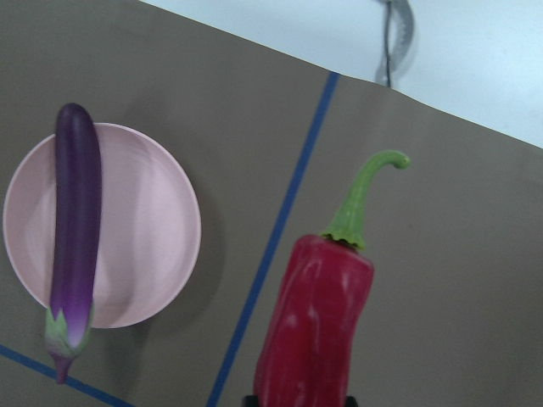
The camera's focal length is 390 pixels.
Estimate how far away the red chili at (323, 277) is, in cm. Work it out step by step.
Physical size ≈ 2.9 cm
Endpoints: (287, 268), (369, 289)
Apparent size = √((369 - 287)² + (289 - 268)²) = 85 px
Distance = focal length × physical size / apparent size = 390 × 2.9 / 85 = 13.3 cm
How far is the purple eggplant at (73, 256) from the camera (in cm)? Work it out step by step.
Physical size ≈ 24.9 cm
Endpoints: (68, 369), (81, 106)
Apparent size = √((81 - 68)² + (369 - 106)²) = 263 px
Distance = focal length × physical size / apparent size = 390 × 24.9 / 263 = 36.9 cm
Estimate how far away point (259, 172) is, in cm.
39.9
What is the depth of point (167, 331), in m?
0.410
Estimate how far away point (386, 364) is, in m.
0.395
